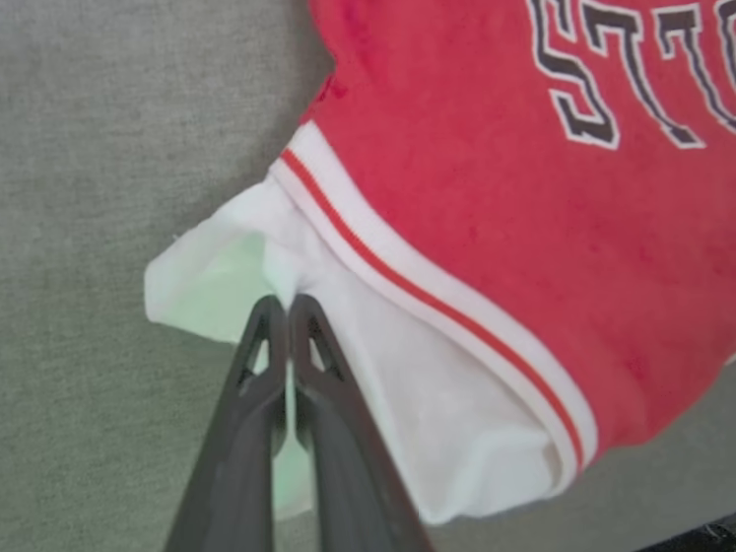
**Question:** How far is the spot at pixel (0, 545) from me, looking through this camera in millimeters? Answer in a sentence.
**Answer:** Seen from the camera, the spot at pixel (0, 545) lies at a depth of 132 millimetres.

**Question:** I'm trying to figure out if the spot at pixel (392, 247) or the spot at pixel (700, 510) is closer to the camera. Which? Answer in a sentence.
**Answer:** Between the spot at pixel (392, 247) and the spot at pixel (700, 510), the one more in the foreground is the spot at pixel (392, 247).

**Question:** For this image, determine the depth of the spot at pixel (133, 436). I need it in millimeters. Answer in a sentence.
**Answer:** The photo places the spot at pixel (133, 436) at a depth of 143 millimetres.

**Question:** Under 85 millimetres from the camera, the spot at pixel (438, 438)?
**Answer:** no

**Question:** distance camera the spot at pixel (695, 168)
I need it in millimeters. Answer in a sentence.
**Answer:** The camera sees the spot at pixel (695, 168) at a depth of 202 millimetres.

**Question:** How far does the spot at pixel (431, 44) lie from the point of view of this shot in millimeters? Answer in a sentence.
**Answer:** The range from the camera to the spot at pixel (431, 44) is 163 millimetres.

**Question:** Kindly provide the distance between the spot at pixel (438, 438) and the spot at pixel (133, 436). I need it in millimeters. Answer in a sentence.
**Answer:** The spot at pixel (133, 436) lies at a distance from the spot at pixel (438, 438) of about 90 millimetres.

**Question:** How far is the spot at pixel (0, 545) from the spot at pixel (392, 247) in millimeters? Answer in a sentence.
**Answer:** The real-world distance between the spot at pixel (0, 545) and the spot at pixel (392, 247) is approximately 147 millimetres.

